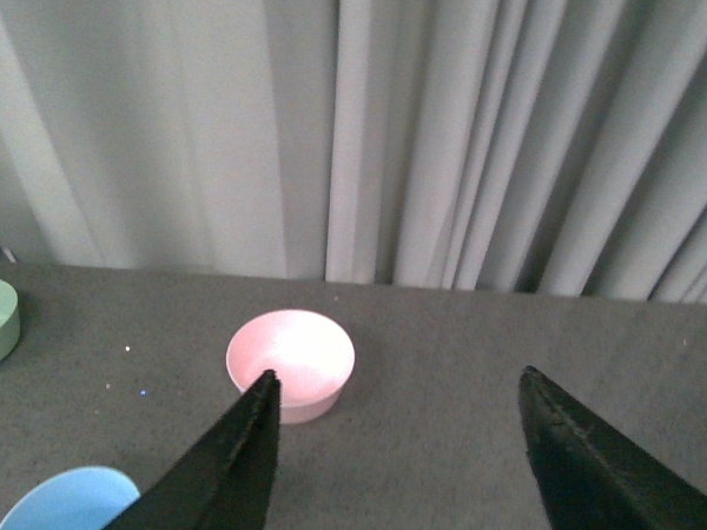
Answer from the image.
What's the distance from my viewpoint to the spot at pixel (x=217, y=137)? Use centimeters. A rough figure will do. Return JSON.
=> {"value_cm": 50}
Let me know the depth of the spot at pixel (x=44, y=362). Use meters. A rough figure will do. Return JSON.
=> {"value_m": 0.47}
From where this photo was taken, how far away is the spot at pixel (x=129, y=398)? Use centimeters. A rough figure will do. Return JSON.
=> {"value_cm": 44}
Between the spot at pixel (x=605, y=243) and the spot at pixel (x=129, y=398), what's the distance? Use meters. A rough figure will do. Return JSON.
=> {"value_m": 0.60}
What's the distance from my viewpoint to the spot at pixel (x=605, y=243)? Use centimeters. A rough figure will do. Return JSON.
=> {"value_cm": 62}
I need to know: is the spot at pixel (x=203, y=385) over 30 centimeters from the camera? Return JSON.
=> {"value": true}
